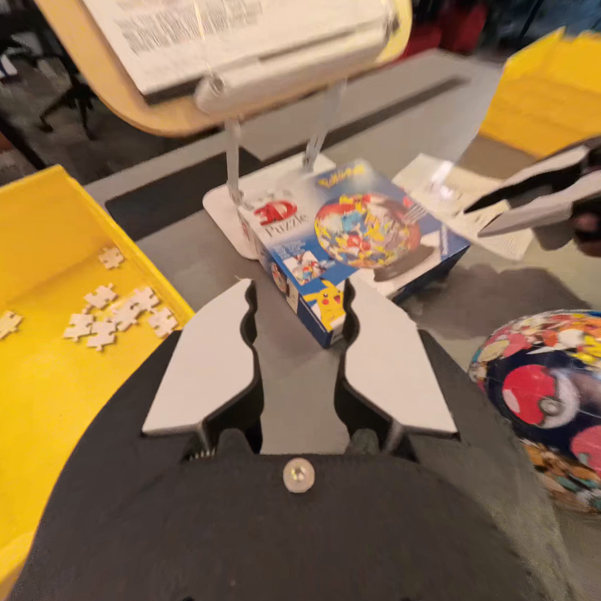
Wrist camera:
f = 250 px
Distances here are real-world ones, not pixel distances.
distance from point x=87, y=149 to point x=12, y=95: 137.6 centimeters
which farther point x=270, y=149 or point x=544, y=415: point x=270, y=149
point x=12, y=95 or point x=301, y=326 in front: point x=301, y=326
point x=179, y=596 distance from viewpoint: 3.6 centimeters
